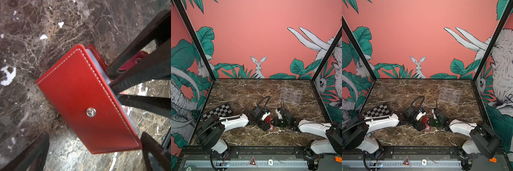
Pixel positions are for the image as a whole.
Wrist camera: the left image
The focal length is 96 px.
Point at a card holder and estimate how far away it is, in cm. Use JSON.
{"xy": [78, 96], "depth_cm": 9.0}
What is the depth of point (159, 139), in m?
0.178
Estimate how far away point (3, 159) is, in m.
0.102
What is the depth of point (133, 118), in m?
0.160
